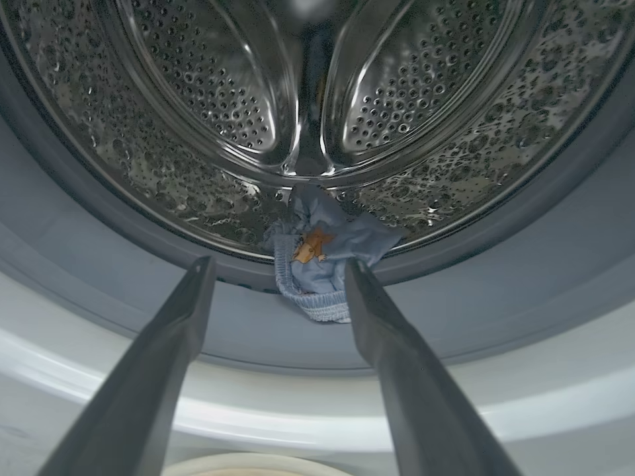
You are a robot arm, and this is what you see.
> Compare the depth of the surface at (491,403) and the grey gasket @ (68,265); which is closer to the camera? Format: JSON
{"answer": "grey gasket @ (68,265)"}
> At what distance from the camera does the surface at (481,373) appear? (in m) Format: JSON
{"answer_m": 0.195}
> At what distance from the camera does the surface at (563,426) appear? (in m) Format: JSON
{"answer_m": 0.196}
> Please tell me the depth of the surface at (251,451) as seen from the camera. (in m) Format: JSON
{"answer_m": 0.259}
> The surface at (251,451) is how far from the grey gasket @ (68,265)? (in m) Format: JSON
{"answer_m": 0.199}
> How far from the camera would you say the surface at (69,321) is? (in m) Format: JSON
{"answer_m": 0.177}
